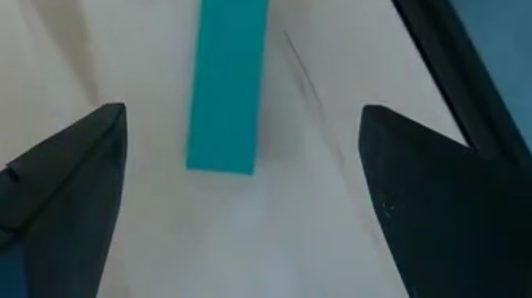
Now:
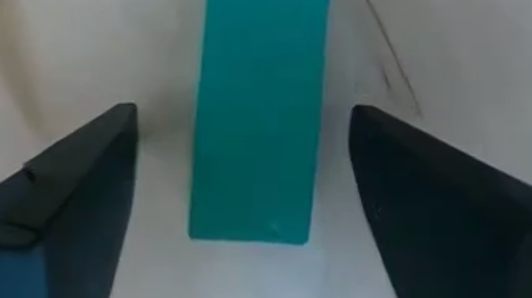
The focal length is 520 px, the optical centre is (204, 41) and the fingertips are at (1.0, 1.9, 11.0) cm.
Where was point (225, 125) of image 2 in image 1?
[207, 104]
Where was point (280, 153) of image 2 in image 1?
[238, 122]
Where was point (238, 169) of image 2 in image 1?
[215, 129]
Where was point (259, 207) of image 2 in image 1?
[226, 153]
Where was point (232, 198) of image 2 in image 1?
[211, 147]
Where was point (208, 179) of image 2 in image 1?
[198, 132]
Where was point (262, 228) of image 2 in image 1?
[228, 165]
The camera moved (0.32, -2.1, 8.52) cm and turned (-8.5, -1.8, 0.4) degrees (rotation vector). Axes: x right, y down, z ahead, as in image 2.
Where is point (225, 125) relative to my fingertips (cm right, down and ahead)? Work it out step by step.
Same point in image 1: (207, 104)
Lens distortion: small
Corrected for the turn = (207, 104) rotated by (8.5, 1.8, -0.4) degrees = (223, 26)
Parallax in y = 26 − 125 = -99 px
Pixels from centre = 26 − 41 = -15 px
Depth = (focal length × move down − pixels from centre × move ahead) ÷ parallax = (520 × (-2.1) − (-15) × 8.52) ÷ (-99) = (-1092 − (-127.8)) ÷ (-99) = -964.2 ÷ (-99) = 9.7 cm
Right of the camera = (x − centre x) × depth ÷ focal length = (225 − 204) × 9.7 ÷ 520 = 0.4 cm
Down from the camera = (y − centre y) × depth ÷ focal length = (125 − 41) × 9.7 ÷ 520 = 1.6 cm
From the fingertips = (right, down, depth) − fingertips = (0.4, 1.6, 9.7) − (1.0, 1.9, 11.0) = (-0.6, -0.3, -1.3) cm
Would the fingertips close on that exact spot? yes
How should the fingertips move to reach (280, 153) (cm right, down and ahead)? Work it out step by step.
Same point in image 1: (238, 122)
Lens distortion: small
Corrected for the turn = (238, 122) rotated by (8.5, 1.8, -0.4) degrees = (254, 44)
Parallax in y = 44 − 153 = -109 px
Pixels from centre = 44 − 41 = 3 px
Depth = (focal length × move down − pixels from centre × move ahead) ÷ parallax = (520 × (-2.1) − 3 × 8.52) ÷ (-109) = (-1092 − 25.56) ÷ (-109) = -1117.56 ÷ (-109) = 10.3 cm
Right of the camera = (x − centre x) × depth ÷ focal length = (280 − 204) × 10.3 ÷ 520 = 1.5 cm
Down from the camera = (y − centre y) × depth ÷ focal length = (153 − 41) × 10.3 ÷ 520 = 2.2 cm
From the fingertips = (right, down, depth) − fingertips = (1.5, 2.2, 10.3) − (1.0, 1.9, 11.0) = (0.5, 0.3, -0.7) cm
Would the fingertips close on that exact spot? yes
